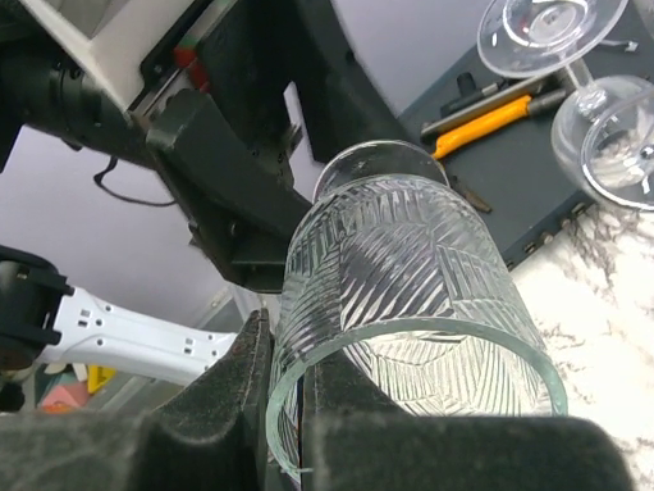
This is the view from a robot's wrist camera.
Is point x=419, y=327 out past 15 cm from the camera?
Answer:
Nope
I need to know if point x=133, y=219 is closer than 50 cm to the camera.
Answer:
Nope
Range to point x=65, y=26, in centimetres? Tell me briefly.
Answer:
Maybe 13.3 cm.
